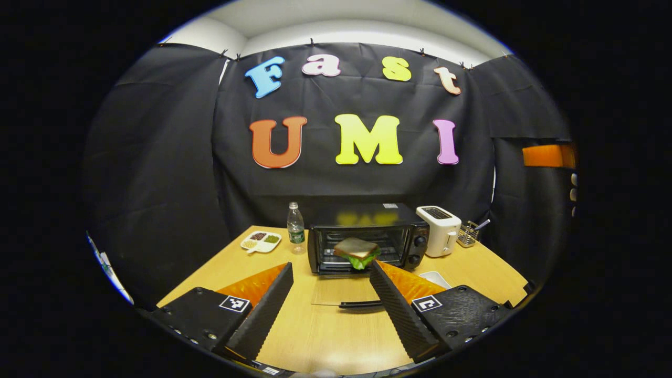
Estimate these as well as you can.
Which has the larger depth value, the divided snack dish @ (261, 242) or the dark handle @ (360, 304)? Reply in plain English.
The more distant is the divided snack dish.
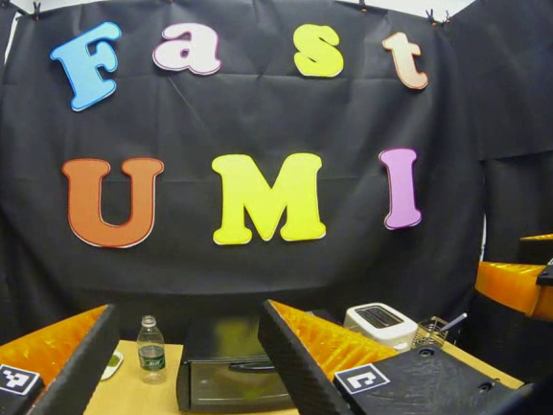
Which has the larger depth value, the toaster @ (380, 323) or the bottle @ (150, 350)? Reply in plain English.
The more distant is the toaster.
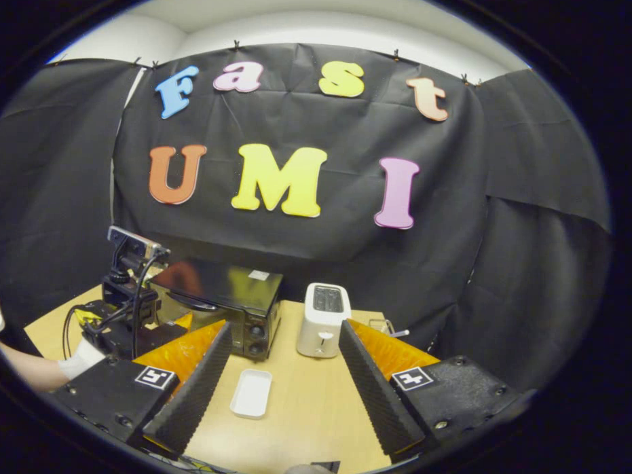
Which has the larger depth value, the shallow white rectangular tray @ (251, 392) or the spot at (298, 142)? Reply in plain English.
The more distant is the spot at (298, 142).
